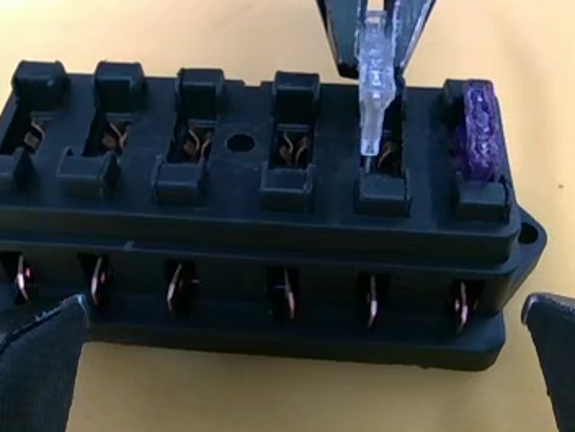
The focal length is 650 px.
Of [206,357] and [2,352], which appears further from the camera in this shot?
[206,357]

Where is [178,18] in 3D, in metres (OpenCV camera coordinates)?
(-0.032, -0.057, 0.189)

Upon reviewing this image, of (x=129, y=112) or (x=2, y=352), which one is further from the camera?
(x=129, y=112)

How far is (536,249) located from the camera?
12.4 centimetres

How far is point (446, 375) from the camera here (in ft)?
0.384

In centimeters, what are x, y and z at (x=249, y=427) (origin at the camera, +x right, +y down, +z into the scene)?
(-0.7, 3.7, 11.0)

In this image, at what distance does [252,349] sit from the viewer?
0.383 feet

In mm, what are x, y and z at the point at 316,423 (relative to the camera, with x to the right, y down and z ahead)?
(5, 36, 111)

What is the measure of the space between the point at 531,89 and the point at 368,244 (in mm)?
87

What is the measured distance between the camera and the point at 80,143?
11.3 cm

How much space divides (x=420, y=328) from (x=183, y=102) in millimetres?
59

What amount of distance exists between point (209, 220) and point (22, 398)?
0.042 metres

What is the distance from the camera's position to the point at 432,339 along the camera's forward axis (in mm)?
112

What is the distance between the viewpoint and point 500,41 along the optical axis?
181 millimetres

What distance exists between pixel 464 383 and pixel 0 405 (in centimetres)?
8.1

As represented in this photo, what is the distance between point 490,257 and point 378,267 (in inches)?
0.70

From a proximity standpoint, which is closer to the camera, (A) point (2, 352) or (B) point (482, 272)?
(A) point (2, 352)

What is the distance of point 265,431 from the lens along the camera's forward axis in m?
0.110

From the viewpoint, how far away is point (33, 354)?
3.03 inches

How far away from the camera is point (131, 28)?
0.186 m

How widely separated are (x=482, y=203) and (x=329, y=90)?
3.9cm
